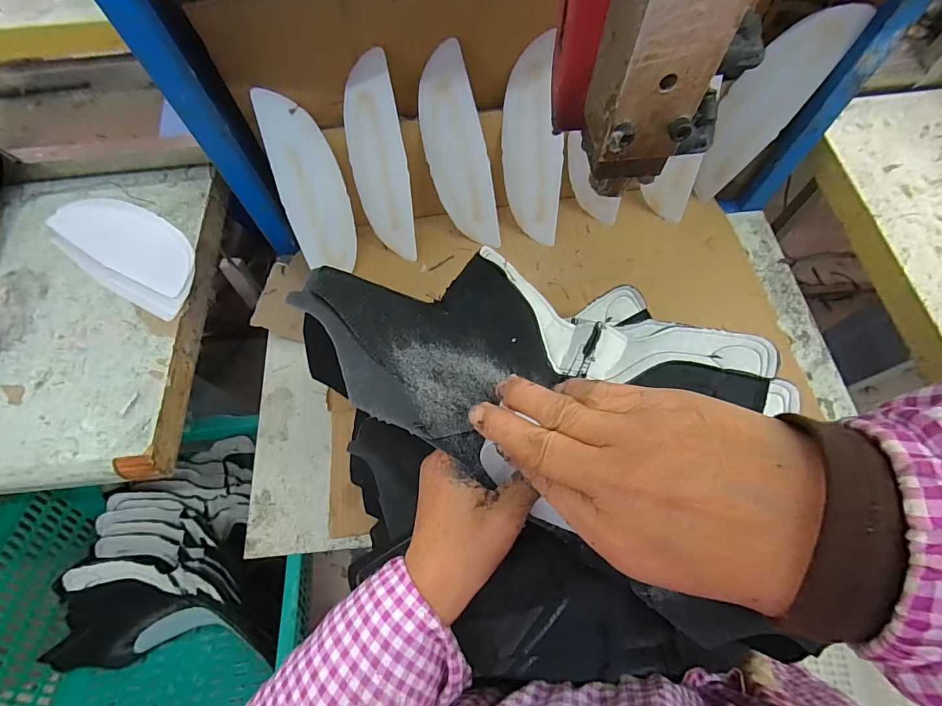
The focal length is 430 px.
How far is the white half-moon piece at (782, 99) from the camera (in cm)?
47.8
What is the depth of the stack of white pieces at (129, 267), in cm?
50.8
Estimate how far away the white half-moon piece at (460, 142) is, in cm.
49.2
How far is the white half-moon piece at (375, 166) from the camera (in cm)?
49.5
